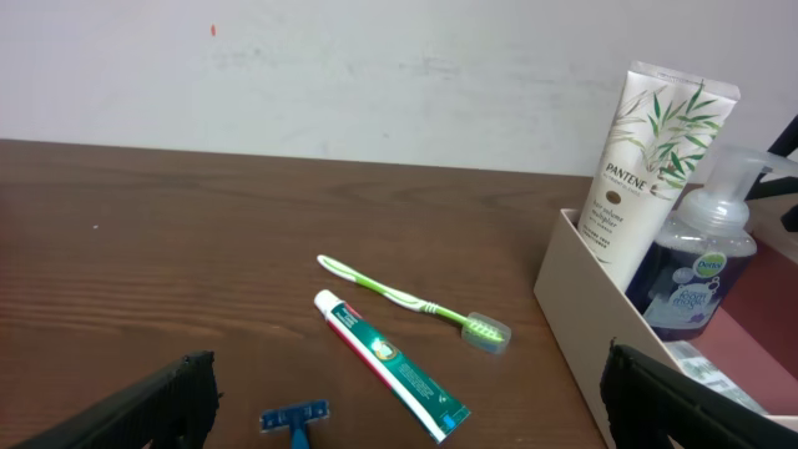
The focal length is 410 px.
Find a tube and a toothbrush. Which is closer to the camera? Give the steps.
Tube: at (675, 105), depth ≈ 24.7 cm
Toothbrush: at (486, 332), depth ≈ 31.7 cm
Compare the depths: 24.7 < 31.7
Closer to the camera: tube
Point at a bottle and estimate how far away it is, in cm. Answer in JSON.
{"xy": [700, 255], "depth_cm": 29.7}
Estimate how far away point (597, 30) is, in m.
0.526
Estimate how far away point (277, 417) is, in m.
0.257
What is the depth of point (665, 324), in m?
0.331
